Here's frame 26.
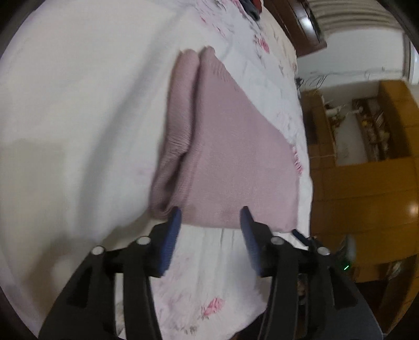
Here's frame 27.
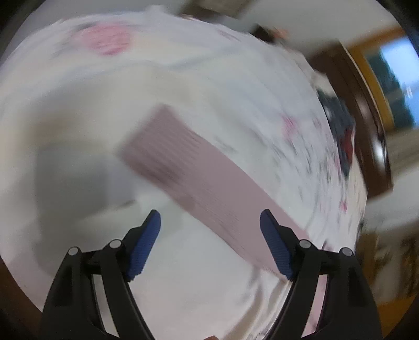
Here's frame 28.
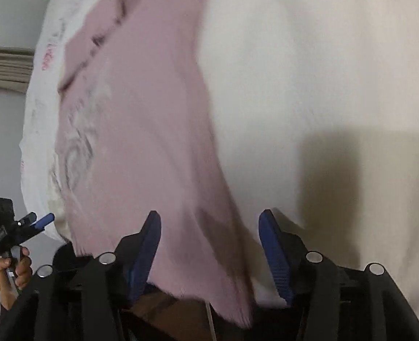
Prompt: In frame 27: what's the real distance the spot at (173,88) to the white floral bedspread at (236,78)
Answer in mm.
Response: approx. 156 mm

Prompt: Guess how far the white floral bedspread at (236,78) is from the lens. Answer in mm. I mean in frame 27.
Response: approx. 277 mm

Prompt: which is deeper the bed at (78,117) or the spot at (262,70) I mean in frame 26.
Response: the spot at (262,70)

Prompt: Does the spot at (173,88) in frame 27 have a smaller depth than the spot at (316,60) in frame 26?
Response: yes

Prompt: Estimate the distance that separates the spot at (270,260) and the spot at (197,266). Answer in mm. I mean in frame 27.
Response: approx. 151 mm

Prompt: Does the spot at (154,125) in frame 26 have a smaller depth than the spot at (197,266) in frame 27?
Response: yes

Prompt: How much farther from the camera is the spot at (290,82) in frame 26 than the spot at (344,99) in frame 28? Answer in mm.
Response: 766 mm

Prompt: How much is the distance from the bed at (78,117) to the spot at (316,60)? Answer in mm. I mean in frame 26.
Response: approx. 2318 mm

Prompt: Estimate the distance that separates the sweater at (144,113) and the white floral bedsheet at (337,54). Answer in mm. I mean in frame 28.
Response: approx. 175 mm

